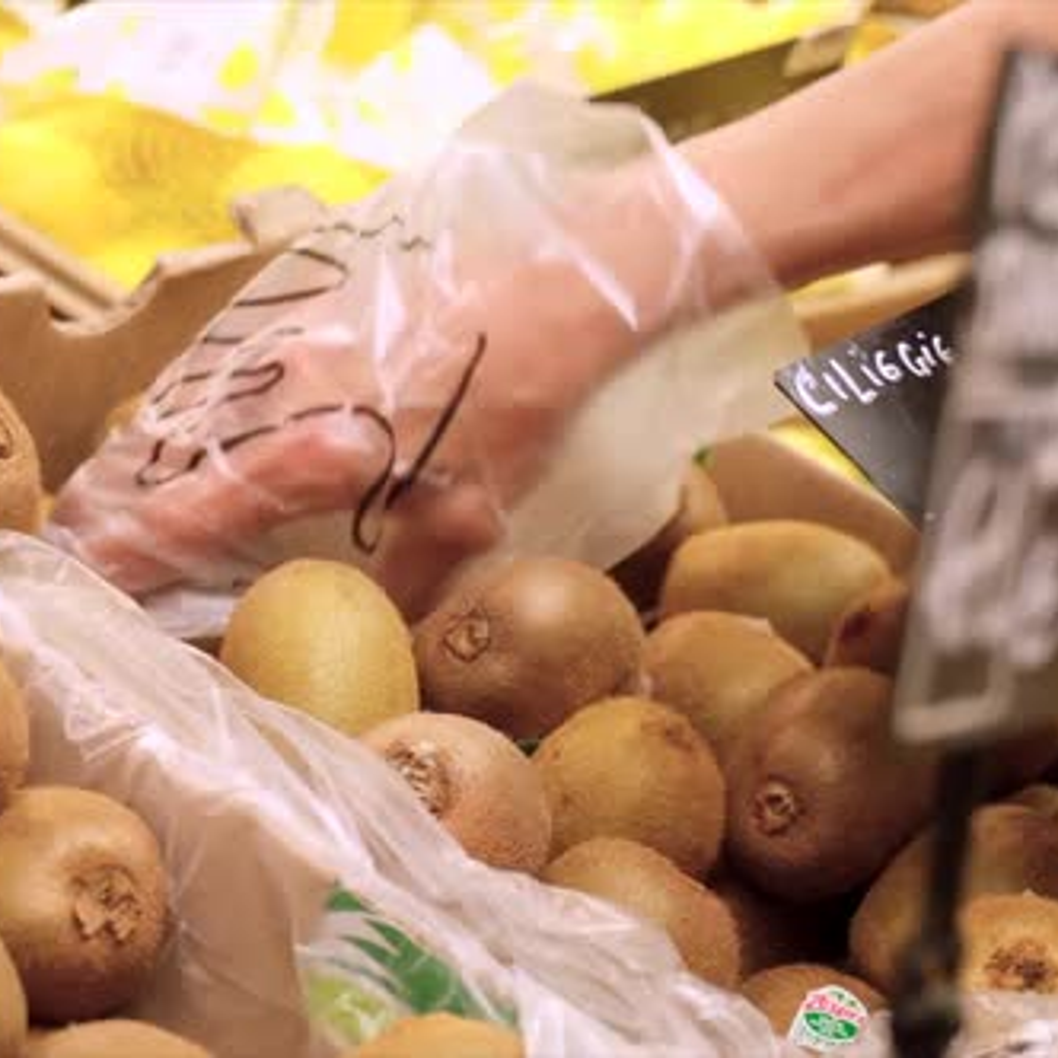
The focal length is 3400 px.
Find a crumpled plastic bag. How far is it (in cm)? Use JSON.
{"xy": [447, 374], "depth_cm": 88.9}
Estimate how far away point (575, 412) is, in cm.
89.7
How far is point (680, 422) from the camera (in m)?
0.916
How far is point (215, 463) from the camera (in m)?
0.894
